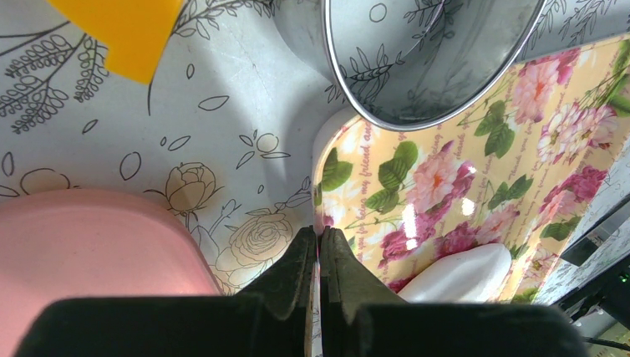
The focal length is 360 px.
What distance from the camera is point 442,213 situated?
7.48 inches

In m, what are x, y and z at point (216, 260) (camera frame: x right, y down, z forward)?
(-0.039, 0.033, 0.143)

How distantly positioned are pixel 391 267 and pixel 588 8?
154 millimetres

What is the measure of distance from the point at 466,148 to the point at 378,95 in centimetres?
6.3

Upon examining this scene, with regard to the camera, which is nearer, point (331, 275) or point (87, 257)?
point (331, 275)

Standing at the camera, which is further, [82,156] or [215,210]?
[215,210]

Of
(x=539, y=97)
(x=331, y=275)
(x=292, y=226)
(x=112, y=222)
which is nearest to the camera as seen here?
(x=331, y=275)

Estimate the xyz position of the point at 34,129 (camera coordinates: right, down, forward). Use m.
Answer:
(-0.070, -0.012, 0.092)

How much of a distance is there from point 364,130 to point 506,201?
0.13m

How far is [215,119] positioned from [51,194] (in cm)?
4.8

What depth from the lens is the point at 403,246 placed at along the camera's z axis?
0.19 metres

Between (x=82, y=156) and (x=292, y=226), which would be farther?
(x=292, y=226)

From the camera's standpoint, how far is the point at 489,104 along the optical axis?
160 mm

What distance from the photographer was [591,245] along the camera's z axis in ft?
1.19

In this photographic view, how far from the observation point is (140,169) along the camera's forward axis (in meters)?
0.11

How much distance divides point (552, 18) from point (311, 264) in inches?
5.87

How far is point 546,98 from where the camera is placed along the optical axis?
180mm

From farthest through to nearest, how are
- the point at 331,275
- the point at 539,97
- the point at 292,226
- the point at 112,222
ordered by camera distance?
the point at 539,97 > the point at 292,226 > the point at 112,222 > the point at 331,275

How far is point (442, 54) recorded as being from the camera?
0.420 feet

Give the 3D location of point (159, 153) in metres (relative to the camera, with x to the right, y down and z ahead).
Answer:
(-0.047, -0.007, 0.109)

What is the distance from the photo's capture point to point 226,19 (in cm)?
9.7

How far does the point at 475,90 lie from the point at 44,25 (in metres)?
0.11

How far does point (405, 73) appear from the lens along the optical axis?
0.13 metres
